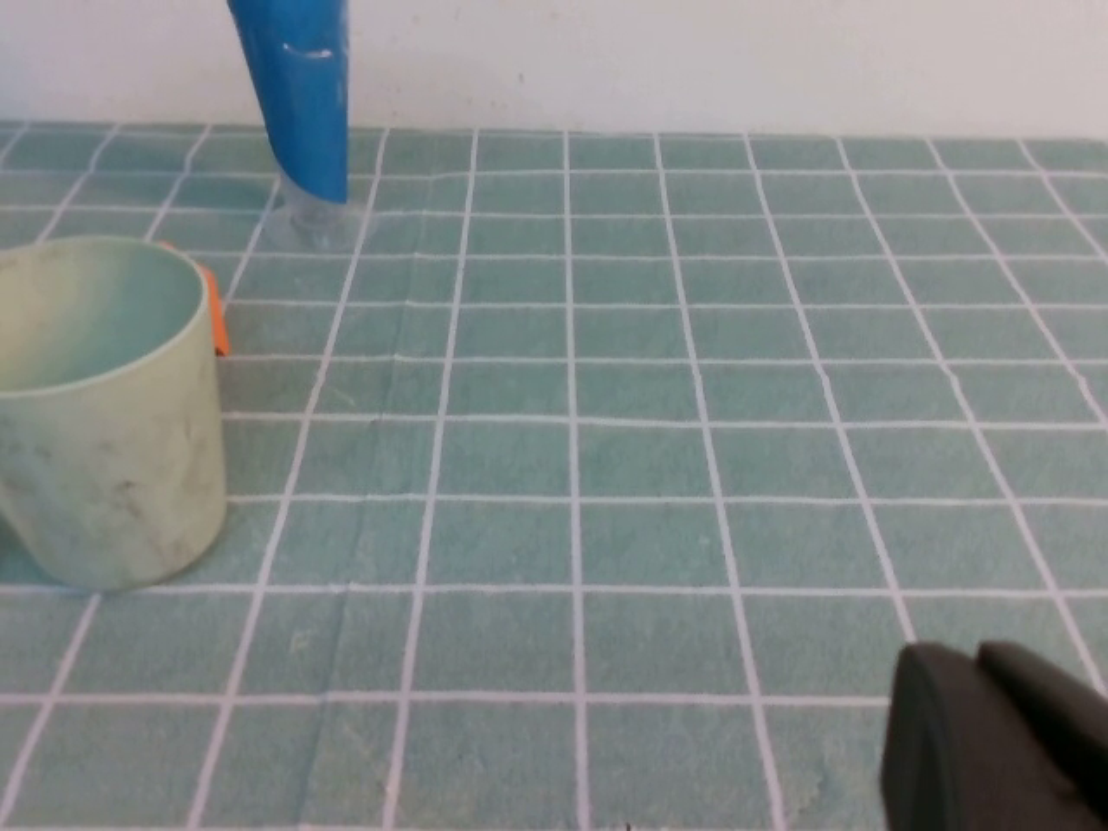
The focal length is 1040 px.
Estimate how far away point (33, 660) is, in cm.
29.9
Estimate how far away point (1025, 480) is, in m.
0.366
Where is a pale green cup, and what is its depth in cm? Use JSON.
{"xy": [113, 480], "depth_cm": 28.2}
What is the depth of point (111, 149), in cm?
55.4
